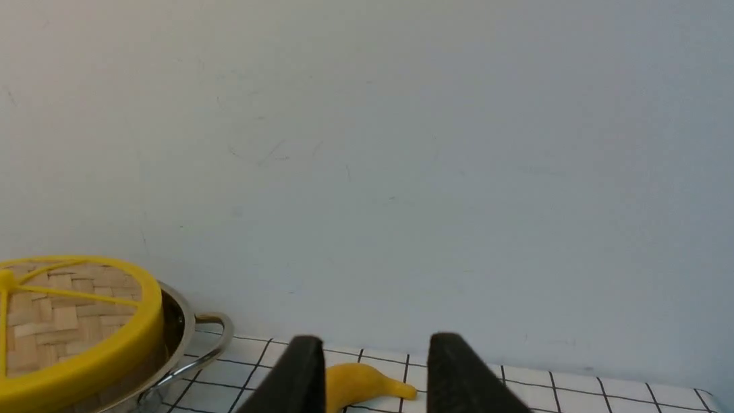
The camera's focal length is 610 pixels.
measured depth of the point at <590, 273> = 59 cm
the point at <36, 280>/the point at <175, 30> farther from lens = the point at <175, 30>
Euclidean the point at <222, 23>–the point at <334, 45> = 10 cm
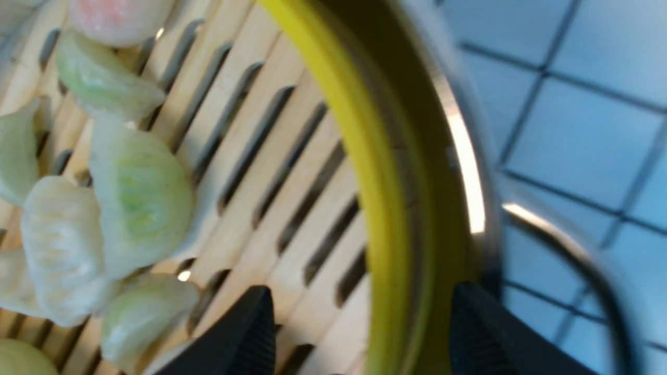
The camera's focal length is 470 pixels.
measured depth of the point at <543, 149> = 17 cm
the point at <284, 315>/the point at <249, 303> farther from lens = the point at <284, 315>
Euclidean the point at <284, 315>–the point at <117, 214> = 6 cm
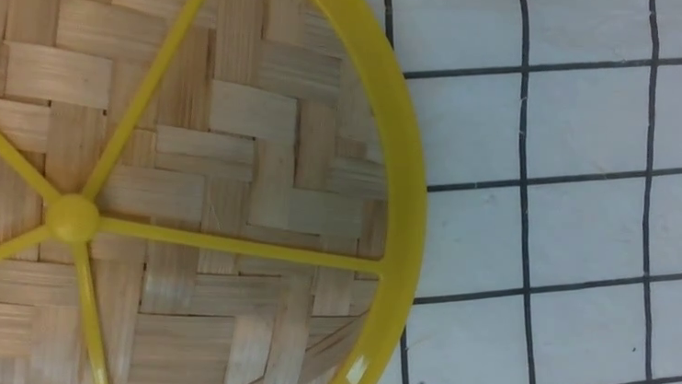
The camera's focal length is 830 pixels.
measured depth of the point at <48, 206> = 22 cm
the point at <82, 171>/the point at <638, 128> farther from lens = the point at <638, 128>
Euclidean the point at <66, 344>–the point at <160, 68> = 8 cm
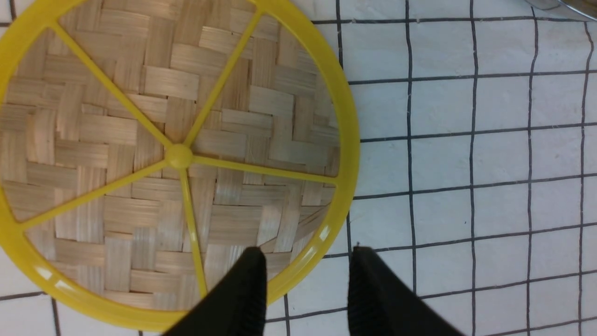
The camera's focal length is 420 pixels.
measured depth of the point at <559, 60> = 31 cm
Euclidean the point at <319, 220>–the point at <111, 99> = 14 cm
